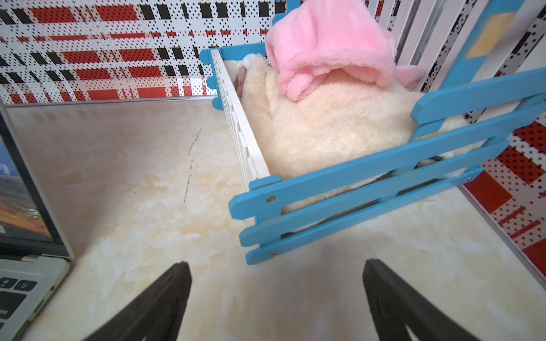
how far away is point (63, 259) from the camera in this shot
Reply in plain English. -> Point (63, 259) is at a depth of 17.6 cm.
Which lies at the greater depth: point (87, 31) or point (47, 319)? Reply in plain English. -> Seen from the camera, of point (87, 31) and point (47, 319) the further one is point (87, 31).
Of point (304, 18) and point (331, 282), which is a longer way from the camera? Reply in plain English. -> Between point (304, 18) and point (331, 282), the greater distance from the camera belongs to point (304, 18).
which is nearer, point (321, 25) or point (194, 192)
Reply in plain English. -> Of point (321, 25) and point (194, 192), the one in front from the camera's view is point (321, 25).
